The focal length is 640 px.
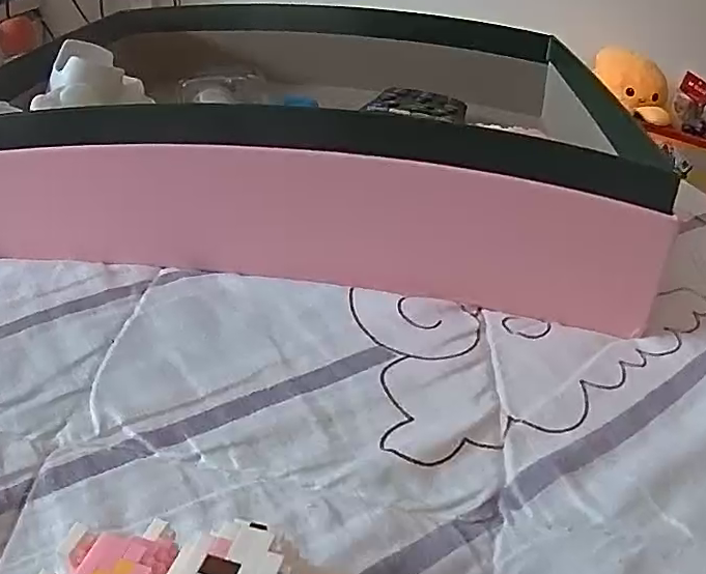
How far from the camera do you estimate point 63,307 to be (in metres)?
0.190

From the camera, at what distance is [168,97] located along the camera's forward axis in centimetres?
37.2

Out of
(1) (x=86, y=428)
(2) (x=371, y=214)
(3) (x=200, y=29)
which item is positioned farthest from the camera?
(3) (x=200, y=29)

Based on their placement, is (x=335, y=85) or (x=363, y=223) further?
(x=335, y=85)

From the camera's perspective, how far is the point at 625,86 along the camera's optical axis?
3.452ft

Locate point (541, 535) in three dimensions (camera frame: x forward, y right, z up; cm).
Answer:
(13.0, 4.4, -5.1)

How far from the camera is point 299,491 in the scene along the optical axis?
136 mm

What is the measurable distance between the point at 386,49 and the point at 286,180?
231mm

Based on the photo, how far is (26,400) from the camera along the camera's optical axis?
0.501ft

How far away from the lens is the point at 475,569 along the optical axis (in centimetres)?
12.2

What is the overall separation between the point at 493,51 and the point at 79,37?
24.4 cm

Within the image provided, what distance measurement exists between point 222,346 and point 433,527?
0.080 meters

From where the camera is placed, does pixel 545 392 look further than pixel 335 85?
No

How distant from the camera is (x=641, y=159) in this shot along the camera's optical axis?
20.6cm

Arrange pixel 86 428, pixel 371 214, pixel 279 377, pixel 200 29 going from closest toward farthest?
1. pixel 86 428
2. pixel 279 377
3. pixel 371 214
4. pixel 200 29

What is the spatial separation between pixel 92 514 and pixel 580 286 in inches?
6.15

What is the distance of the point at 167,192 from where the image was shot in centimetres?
19.9

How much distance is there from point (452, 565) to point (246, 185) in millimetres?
126

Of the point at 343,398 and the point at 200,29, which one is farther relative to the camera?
the point at 200,29

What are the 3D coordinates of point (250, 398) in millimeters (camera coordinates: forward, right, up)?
(160, -26, -28)

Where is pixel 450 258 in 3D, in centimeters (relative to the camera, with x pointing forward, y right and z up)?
(19.9, 3.0, 1.0)

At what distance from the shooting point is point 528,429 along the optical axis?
15.8 cm

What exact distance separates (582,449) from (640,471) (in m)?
0.017
